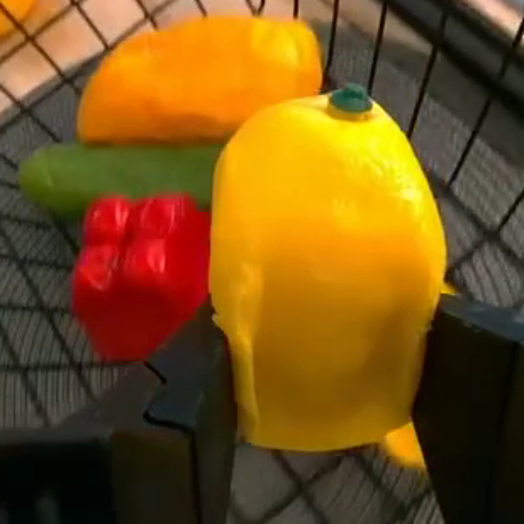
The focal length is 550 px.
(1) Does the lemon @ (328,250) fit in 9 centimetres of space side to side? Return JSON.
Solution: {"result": true}
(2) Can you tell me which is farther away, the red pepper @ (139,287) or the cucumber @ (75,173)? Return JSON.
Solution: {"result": "cucumber"}
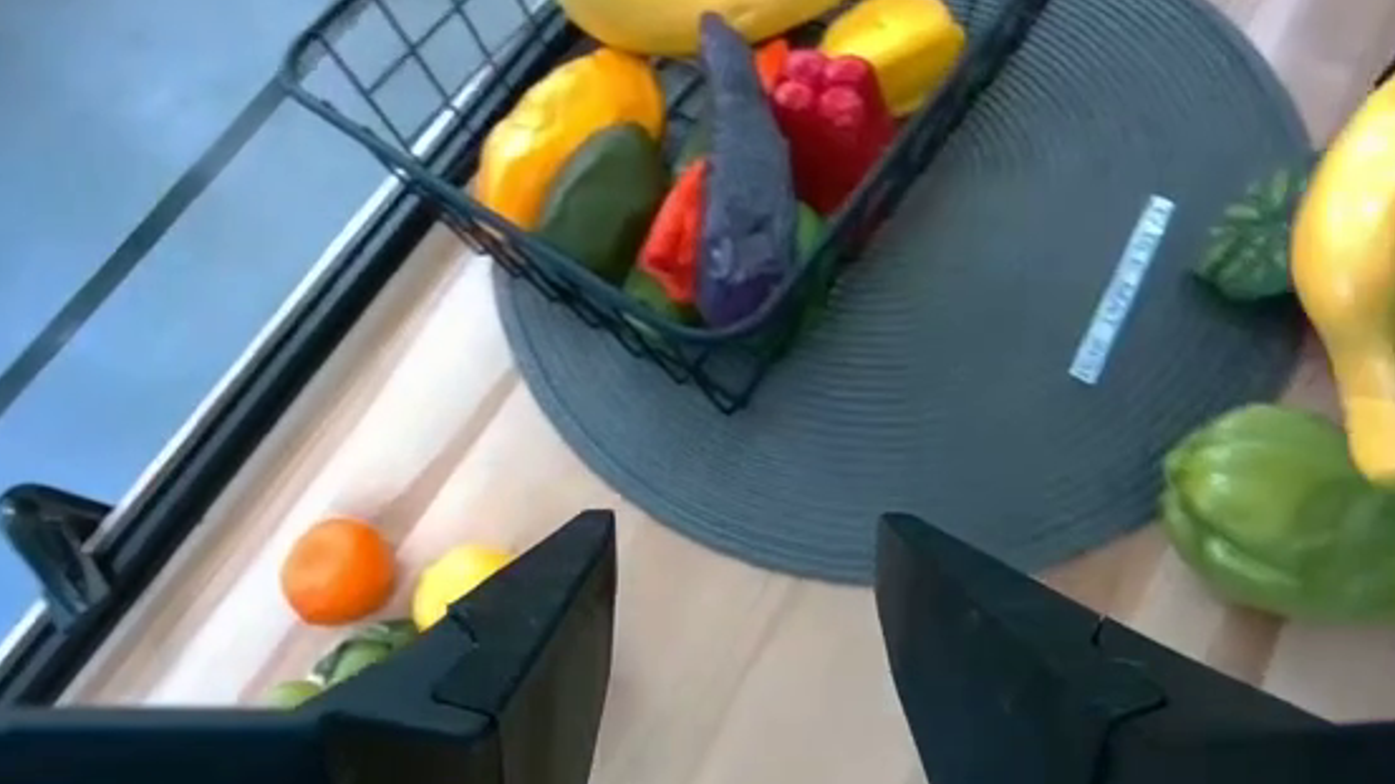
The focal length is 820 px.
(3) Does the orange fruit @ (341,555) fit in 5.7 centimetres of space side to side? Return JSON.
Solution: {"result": true}
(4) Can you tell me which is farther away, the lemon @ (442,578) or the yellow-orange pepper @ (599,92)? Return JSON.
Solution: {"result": "yellow-orange pepper"}
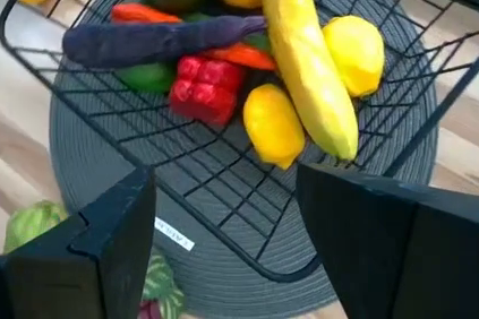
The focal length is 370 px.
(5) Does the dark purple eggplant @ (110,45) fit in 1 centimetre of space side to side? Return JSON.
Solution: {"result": false}
